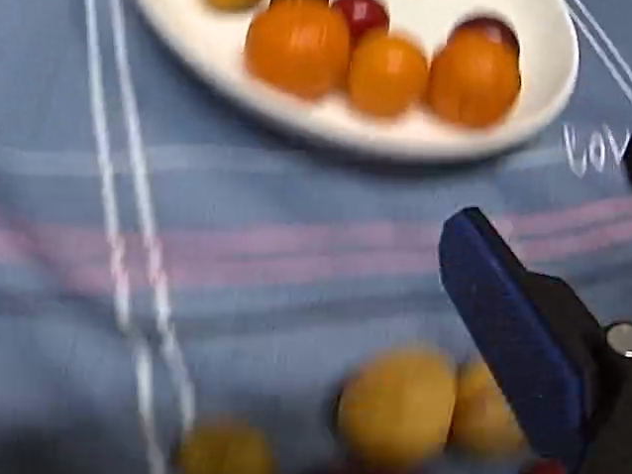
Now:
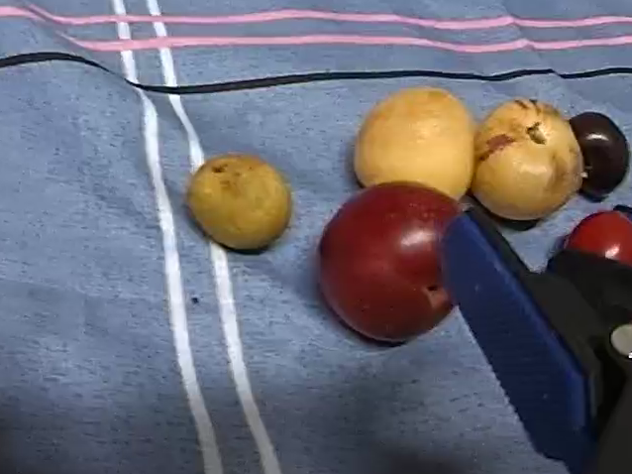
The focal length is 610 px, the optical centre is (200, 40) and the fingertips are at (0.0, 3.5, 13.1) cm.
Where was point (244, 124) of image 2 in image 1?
[234, 367]
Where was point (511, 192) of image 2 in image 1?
[488, 442]
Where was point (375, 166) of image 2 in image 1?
[357, 427]
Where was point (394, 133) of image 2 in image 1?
[378, 401]
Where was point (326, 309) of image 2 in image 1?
out of view
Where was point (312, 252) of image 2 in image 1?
out of view
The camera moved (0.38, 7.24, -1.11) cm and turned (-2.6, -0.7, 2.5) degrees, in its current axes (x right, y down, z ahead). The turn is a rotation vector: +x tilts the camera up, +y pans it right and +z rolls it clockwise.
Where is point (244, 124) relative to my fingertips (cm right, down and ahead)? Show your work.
Match in image 1: (234, 367)
Lens distortion: too large to triangulate
Estimated depth ≈ 19.8 cm
Right of the camera = (x - centre x) · depth / focal length = (244 - 200) · 19.8 / 610 = 1.4 cm
Down from the camera = (y - centre y) · depth / focal length = (124 - 40) · 19.8 / 610 = 2.7 cm
From the fingertips = (right, down, depth) - fingertips = (1.4, 2.7, 19.8) - (0.0, 3.5, 13.1) = (1.4, -0.8, 6.7) cm
Would closing now pinch that exact spot? no
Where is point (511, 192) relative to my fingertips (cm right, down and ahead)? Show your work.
Match in image 1: (488, 442)
Lens distortion: too large to triangulate
Estimated depth ≈ 16.2 cm
Right of the camera ≈ 9.3 cm
Down from the camera ≈ 4.6 cm
From the fingertips = (right, down, depth) - fingertips = (9.3, 4.6, 16.2) - (0.0, 3.5, 13.1) = (9.3, 1.1, 3.1) cm
Would closing now pinch that exact spot? no
